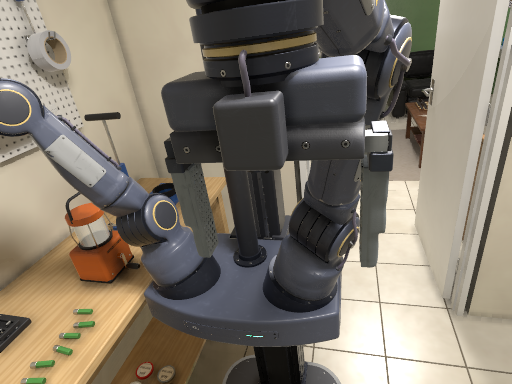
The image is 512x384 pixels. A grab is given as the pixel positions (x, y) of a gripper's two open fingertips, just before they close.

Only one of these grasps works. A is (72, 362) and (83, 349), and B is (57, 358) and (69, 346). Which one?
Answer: B

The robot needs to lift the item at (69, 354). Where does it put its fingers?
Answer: [[56, 358], [68, 344]]

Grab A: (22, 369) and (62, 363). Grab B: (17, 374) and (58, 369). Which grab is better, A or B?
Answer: A

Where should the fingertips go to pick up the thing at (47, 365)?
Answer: [[38, 373], [46, 359]]

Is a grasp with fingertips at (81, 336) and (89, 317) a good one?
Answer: No

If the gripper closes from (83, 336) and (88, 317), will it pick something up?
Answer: No

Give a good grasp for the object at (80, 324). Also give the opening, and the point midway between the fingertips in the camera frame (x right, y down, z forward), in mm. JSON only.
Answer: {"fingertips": [[67, 328], [98, 326]], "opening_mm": 82, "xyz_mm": [-422, 330, 788]}

